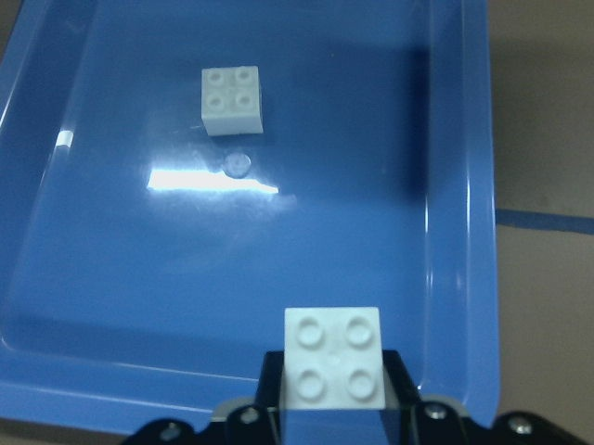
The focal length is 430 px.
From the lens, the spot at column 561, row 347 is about 220 mm away.
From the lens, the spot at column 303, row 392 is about 137 mm away.
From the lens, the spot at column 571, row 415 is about 210 mm away.
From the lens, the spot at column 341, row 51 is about 272 mm away.
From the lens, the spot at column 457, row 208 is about 215 mm away.
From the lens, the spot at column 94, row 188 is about 245 mm away.
